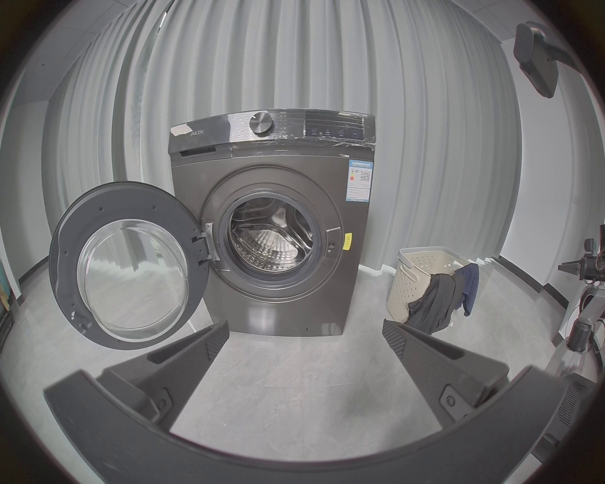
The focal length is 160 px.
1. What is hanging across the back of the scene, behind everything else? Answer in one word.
Curtain
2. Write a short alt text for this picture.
A fisheye view of an open front-loading washer beside a basket of dark clothes.
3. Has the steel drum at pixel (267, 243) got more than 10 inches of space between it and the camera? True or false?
True
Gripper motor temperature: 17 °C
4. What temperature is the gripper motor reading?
17 °C
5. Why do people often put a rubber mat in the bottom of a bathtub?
It helps stop people from slipping on the wet surface.
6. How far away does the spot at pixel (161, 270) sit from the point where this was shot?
13.8 inches.
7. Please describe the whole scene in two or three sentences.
A dark grey front-loading washing machine stands on a pale floor with its round door swung open to the left. To its right is a cream basket with dark clothes hanging over its side, and long pale curtains cover the wall behind. The two jaws of a gripper reach in from the bottom of the view.
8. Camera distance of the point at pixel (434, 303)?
Estimated at 19.5 inches.
